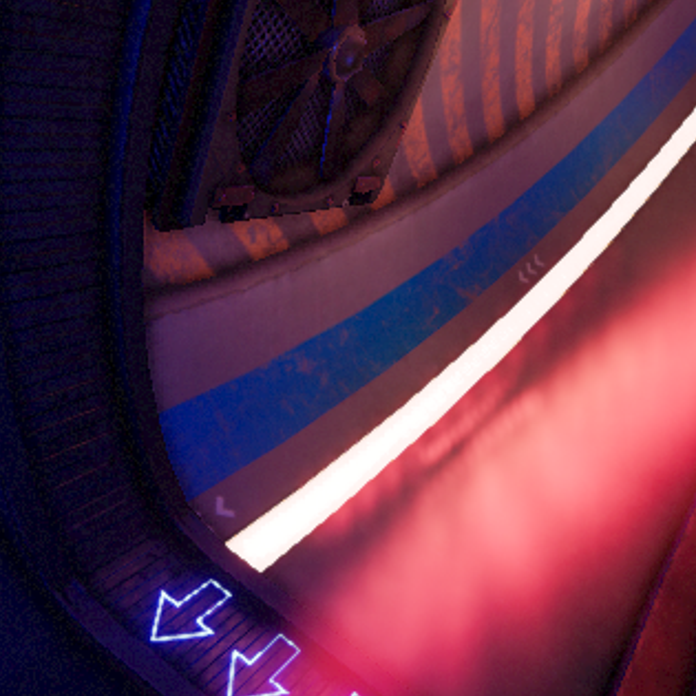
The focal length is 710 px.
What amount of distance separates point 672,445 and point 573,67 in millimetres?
12566

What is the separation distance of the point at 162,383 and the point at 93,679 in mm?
4657

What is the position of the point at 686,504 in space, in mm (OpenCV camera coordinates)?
(8690, 4018, 16644)

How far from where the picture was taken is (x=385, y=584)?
12.9 metres

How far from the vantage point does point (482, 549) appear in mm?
14229

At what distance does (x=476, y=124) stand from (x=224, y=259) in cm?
940

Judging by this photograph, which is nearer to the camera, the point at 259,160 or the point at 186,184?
the point at 186,184

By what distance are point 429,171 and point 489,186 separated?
245cm

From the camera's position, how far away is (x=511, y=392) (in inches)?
723

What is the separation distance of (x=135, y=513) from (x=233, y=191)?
5119 millimetres

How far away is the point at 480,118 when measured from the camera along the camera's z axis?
19.7 metres

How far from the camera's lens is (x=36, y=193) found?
375 inches

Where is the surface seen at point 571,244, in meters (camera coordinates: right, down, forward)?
(7.34, -3.32, 22.61)

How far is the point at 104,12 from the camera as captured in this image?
9111mm

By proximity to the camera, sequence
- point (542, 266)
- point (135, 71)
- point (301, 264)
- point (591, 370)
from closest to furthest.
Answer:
point (135, 71)
point (301, 264)
point (591, 370)
point (542, 266)

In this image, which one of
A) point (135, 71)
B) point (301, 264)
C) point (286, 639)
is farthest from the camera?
point (301, 264)

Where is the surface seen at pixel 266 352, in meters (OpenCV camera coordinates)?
(-1.47, 0.17, 14.31)

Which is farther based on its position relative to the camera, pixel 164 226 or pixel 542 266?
pixel 542 266

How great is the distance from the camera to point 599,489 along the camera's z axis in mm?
16436

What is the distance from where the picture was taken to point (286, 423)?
47.6 feet

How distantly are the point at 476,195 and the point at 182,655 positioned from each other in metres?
14.1

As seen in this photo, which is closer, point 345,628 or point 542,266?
point 345,628

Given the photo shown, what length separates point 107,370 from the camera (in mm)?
11161
